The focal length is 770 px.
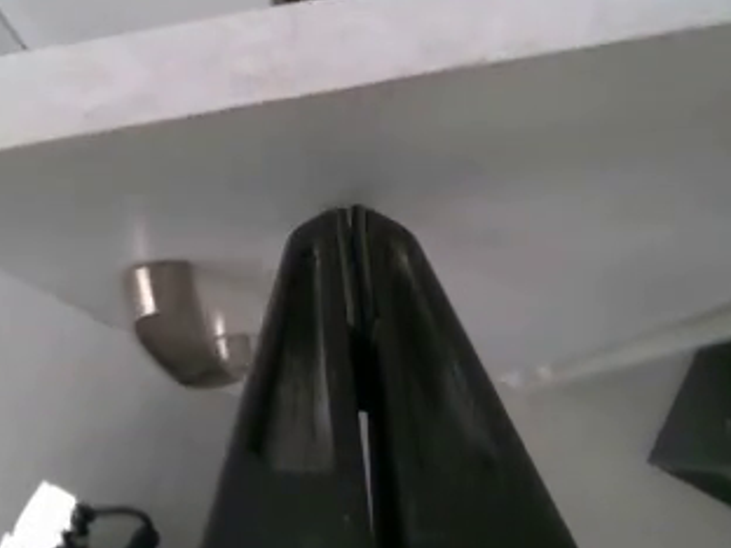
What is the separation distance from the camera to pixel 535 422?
914mm

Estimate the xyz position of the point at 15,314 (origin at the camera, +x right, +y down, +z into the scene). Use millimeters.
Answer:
(-452, 53, 951)

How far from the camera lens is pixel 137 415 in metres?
0.919

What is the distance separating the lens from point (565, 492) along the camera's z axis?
2.931 feet

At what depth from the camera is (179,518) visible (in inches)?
35.13

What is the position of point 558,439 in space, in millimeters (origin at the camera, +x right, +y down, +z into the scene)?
(218, 189, 898)

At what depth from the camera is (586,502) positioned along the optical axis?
882 millimetres

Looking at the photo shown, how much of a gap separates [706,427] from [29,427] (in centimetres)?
76.6

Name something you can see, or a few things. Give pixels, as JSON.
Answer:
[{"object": "metal handle", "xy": [176, 317]}]

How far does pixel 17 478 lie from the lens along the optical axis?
0.908m

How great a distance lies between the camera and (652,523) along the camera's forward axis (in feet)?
2.872

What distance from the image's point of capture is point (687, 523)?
0.875 meters
